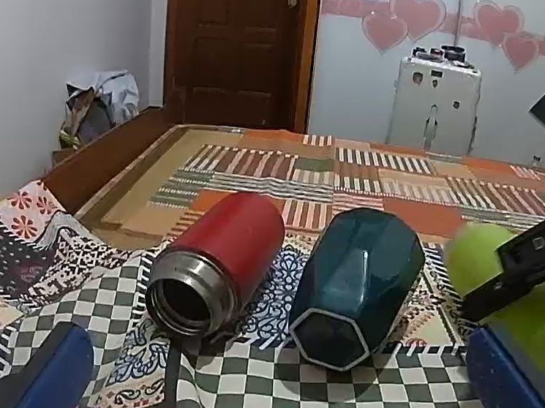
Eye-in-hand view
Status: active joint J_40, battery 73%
How wide does the dark teal faceted cup near (353, 289) measure?

0.060m.

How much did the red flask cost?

Can't tell from the photo

The dark teal faceted cup near (353, 289) is how far from the camera?

0.225m.

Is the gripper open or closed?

The gripper is open.

Grasp planning: width of the red steel flask near (216, 264)?

0.057m.

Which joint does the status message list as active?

The active joint is J_40.

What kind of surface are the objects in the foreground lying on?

A patterned patchwork cloth

